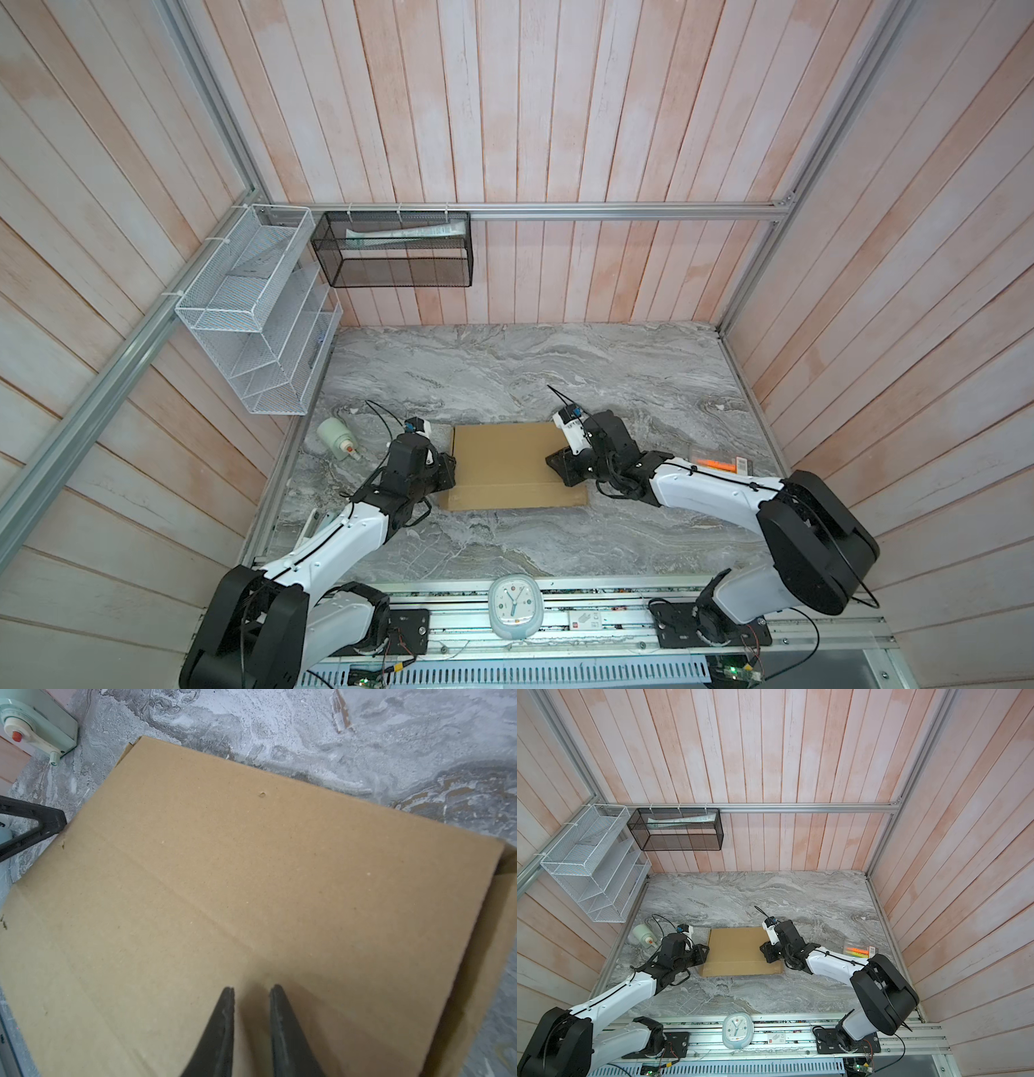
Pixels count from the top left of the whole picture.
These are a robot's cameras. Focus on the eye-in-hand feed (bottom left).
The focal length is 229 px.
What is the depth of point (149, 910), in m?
0.140
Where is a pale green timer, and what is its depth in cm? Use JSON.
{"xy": [32, 714], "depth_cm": 31.4}
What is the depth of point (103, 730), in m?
0.352
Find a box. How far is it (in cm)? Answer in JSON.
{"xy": [241, 898], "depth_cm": 12.3}
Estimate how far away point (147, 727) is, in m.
0.309
